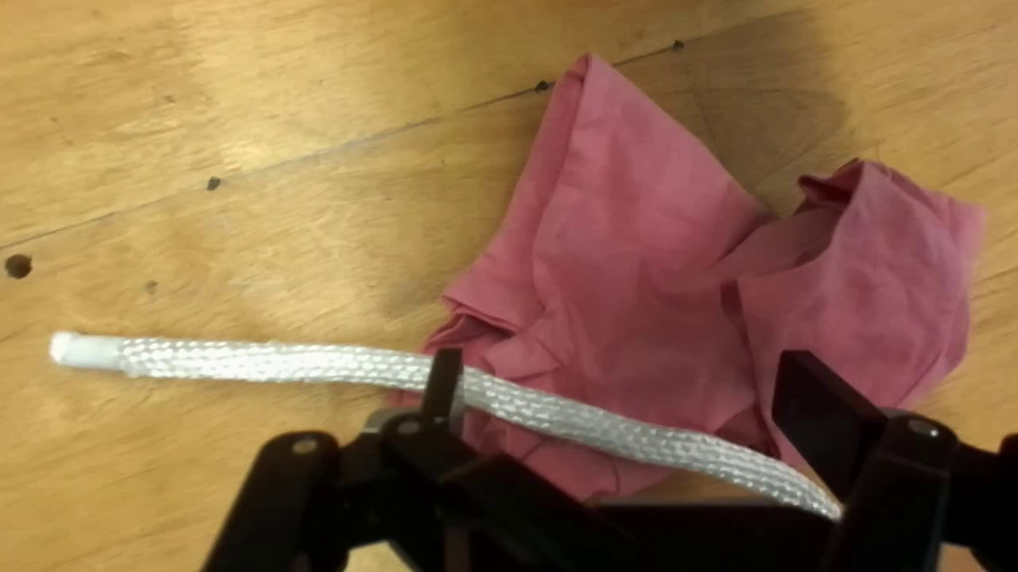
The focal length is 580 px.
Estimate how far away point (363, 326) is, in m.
0.24
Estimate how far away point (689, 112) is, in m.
0.27
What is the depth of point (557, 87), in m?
0.26
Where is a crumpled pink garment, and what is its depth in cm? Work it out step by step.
Location: (636, 262)
Edges: (511, 203), (950, 369)
Span in pixels = √((950 − 511)² + (369 − 203)²) = 469 px
Real span ≈ 17.6 cm
Depth = focal length × real span ÷ span in pixels = 580 × 17.6 ÷ 469 = 21.8 cm
